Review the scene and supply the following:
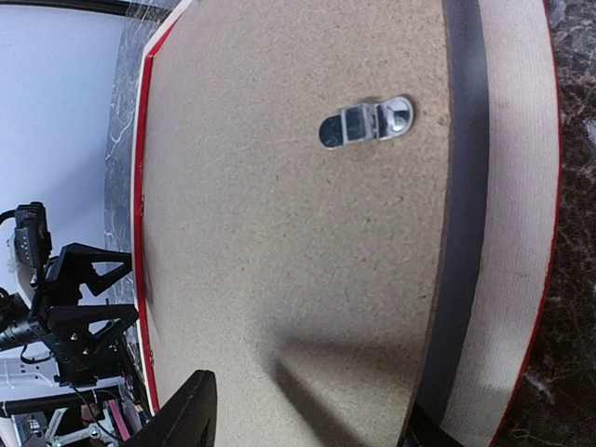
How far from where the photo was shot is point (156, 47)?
0.260m

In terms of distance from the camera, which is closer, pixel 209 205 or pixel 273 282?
pixel 273 282

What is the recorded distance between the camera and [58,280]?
0.247 m

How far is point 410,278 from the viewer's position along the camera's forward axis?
0.069 metres

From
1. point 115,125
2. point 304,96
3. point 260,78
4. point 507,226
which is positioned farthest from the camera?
point 115,125

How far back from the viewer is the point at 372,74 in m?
0.075

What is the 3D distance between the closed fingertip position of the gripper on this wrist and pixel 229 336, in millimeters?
59

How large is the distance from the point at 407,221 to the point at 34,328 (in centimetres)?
29.9

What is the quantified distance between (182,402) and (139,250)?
0.860 feet

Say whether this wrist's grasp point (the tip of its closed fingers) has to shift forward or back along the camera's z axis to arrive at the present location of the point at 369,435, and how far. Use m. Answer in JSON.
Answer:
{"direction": "back", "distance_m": 0.019}

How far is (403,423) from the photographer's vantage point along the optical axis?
63mm

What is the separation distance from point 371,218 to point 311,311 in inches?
1.45

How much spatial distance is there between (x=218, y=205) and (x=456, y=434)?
137mm

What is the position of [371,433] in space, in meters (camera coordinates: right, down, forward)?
(0.023, 0.059, 0.074)

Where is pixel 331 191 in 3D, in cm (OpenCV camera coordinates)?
(1.2, -0.9, 8.9)

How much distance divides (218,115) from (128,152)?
0.325m

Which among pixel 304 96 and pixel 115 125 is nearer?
pixel 304 96

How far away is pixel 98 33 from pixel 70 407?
968 mm

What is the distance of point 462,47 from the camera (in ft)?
0.241

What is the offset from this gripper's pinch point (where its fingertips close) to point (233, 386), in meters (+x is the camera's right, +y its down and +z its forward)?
(-0.029, 0.030, 0.052)

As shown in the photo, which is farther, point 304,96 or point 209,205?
point 209,205

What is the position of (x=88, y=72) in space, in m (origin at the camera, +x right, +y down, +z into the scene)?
(-0.457, -0.345, 0.567)

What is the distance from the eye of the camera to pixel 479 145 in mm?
74

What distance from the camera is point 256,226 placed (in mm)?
122

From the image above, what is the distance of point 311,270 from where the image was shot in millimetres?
96

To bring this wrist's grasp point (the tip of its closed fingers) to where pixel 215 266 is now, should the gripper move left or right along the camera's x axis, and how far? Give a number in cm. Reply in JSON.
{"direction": "left", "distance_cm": 3.7}

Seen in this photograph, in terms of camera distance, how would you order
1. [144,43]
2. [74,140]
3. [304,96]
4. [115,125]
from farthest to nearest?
[74,140] > [115,125] > [144,43] > [304,96]
